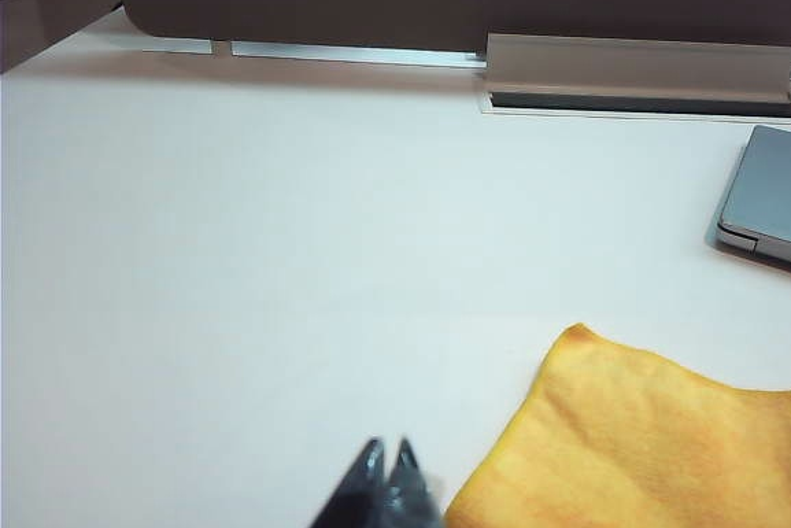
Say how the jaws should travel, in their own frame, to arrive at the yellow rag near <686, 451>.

10.8 centimeters to the right / 13.8 centimeters down / 12.0 centimeters forward

